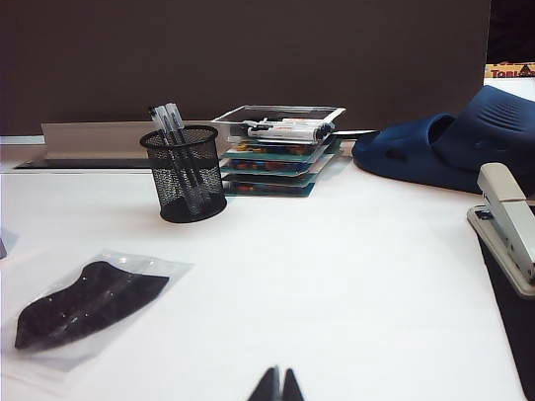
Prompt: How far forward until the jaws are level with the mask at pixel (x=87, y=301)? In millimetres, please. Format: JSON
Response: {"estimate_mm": 238}

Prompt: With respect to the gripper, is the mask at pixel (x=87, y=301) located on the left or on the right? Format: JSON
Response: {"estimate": "left"}

